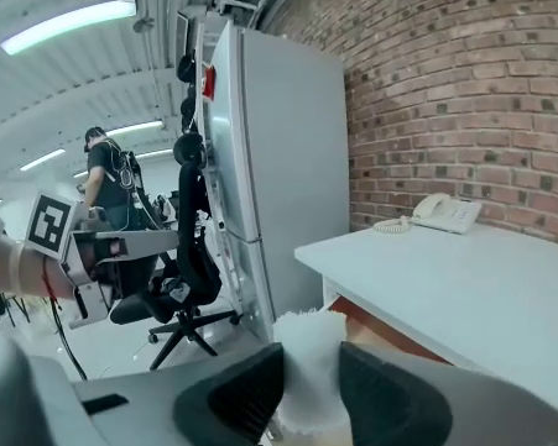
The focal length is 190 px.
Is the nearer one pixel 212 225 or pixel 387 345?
pixel 387 345

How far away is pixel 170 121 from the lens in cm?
405.8

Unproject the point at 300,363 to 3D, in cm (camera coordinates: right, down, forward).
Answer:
(1.0, 8.2, 9.0)

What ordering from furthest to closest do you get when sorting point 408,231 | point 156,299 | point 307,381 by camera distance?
point 156,299 > point 408,231 > point 307,381

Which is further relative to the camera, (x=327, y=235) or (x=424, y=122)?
(x=327, y=235)

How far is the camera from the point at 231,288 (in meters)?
1.24

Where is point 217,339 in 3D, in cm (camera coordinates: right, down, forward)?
(-42.3, 72.6, 105.3)

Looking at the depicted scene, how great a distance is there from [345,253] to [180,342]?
1.25 m

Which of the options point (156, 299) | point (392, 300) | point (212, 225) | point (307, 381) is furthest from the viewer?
point (212, 225)

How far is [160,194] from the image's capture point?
5.52m

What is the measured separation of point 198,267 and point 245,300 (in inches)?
13.62

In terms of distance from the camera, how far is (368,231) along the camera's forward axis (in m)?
0.45

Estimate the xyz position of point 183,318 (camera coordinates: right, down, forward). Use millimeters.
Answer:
(-569, 524, 958)

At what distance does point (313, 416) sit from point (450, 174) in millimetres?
768

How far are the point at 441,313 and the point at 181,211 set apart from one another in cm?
85.4

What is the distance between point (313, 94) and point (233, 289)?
1.22m

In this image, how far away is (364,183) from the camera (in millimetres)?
863

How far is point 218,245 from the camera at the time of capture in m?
1.16

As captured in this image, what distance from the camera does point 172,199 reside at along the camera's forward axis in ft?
16.86

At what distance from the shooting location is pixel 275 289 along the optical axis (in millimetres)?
768

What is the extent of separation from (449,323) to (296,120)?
77.8cm

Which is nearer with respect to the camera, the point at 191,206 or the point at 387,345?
the point at 387,345

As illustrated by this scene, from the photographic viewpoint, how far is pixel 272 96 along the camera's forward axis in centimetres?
65.1
